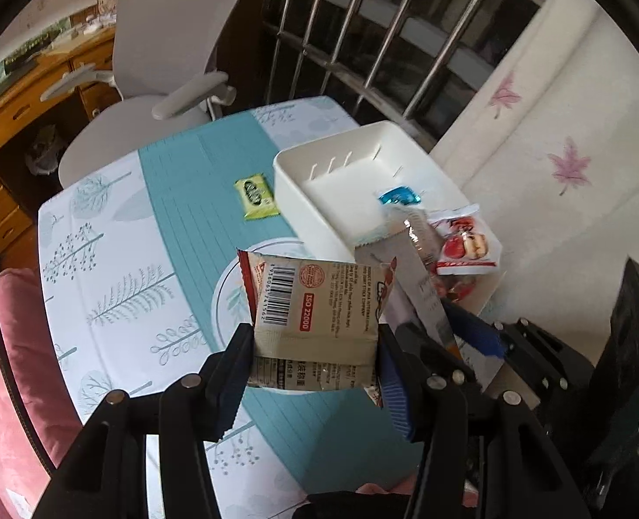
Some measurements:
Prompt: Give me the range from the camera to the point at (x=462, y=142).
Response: The point at (x=462, y=142) sits 33.2 centimeters from the camera.

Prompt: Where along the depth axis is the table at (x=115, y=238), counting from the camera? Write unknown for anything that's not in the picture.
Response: The depth of the table at (x=115, y=238) is 30.8 centimeters.

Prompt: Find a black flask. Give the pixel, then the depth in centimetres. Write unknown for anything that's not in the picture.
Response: unknown

